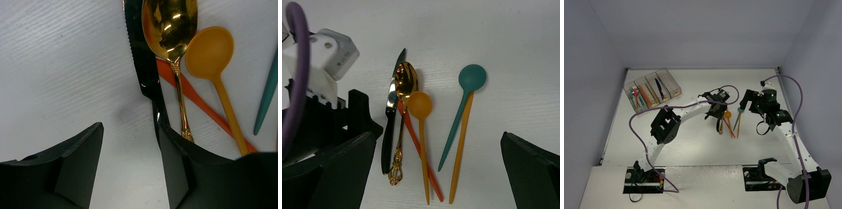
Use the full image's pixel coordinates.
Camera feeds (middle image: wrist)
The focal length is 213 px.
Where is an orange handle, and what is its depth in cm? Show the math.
Position in the image: (461, 151)
Opposite edges: (450, 203), (470, 93)
Span in pixels = √((470 - 450)² + (203 - 93)²) = 112 px
Actual span ≈ 17.1 cm
Distance = focal length · actual span / span in pixels = 213 · 17.1 / 112 = 32.5 cm
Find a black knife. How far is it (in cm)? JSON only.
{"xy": [391, 119], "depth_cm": 36.1}
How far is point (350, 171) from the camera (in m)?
0.110
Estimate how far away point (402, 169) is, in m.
0.352
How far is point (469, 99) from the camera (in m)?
0.325
